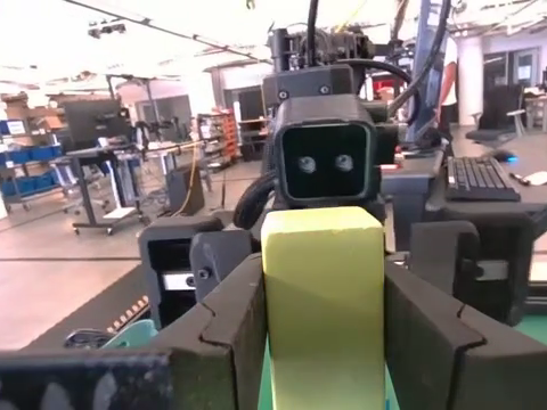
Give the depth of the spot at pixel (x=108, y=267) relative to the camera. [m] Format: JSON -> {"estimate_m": 3.3}
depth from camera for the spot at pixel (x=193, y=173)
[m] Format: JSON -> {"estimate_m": 4.8}
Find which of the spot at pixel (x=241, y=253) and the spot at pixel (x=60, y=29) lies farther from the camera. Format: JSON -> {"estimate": "spot at pixel (x=60, y=29)"}
